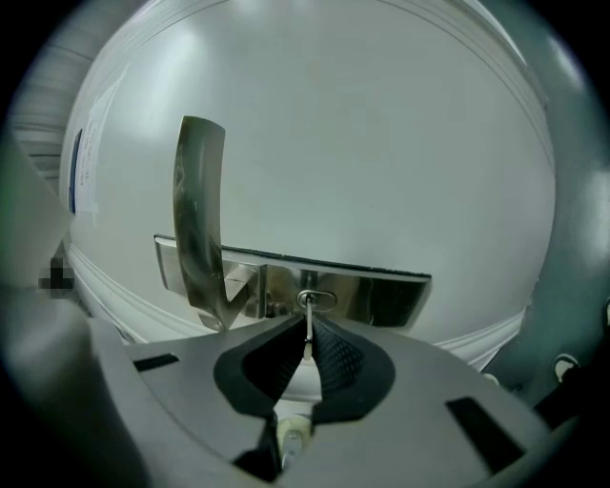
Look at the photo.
- farther from viewpoint the lever handle vs the surface at (273, 326): surface at (273, 326)
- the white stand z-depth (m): no white stand visible
- steel lock plate position in the image: (381, 297)
- keyhole in frame: true
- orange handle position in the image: can't see any orange handle
